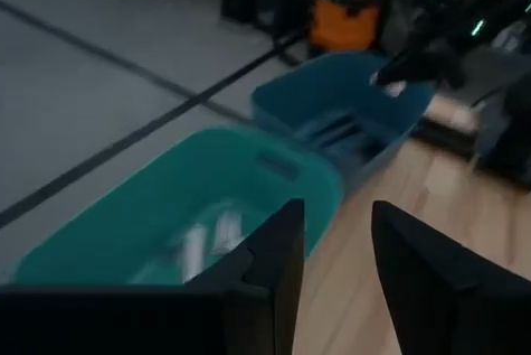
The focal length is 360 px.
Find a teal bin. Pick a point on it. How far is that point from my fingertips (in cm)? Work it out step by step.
Where the fingertips would meet: at (345, 220), depth ≈ 11.0 cm
Teal bin: at (199, 198), depth ≈ 45.6 cm
Ahead = object depth - fingertip depth = 45.6 - 11.0 = 34.6 cm
Right of the fingertips ≈ -15.2 cm
Down from the fingertips ≈ 3.3 cm
Total distance = sqrt(ahead^2 + right^2 + down^2) = sqrt(34.6^2 + (-15.2)^2 + 3.3^2) = 37.9 cm
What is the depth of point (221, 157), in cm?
44.8
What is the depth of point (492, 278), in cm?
6.1
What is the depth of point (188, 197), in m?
0.44
